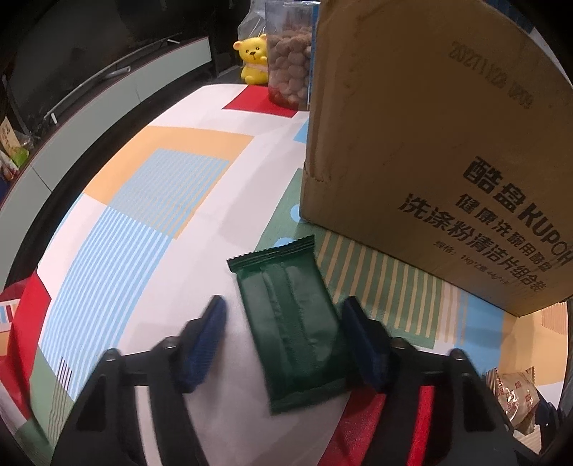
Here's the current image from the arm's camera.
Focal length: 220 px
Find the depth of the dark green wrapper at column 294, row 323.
11.1 cm.
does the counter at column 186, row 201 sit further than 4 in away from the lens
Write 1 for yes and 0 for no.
1
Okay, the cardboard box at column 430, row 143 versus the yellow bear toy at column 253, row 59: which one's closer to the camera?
The cardboard box.
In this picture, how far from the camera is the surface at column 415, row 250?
11.6 cm.
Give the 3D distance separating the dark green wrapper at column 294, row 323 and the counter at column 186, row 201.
12.4 cm.
